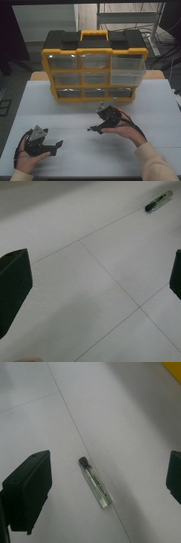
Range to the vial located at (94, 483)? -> 6 in
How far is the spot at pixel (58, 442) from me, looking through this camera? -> 7 in
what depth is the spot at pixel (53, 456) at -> 7 in
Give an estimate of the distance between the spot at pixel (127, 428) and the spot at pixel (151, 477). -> 2 in
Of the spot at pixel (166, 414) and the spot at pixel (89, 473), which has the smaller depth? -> the spot at pixel (89, 473)
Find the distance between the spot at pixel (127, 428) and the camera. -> 7 in
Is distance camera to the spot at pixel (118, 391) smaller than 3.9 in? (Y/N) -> N
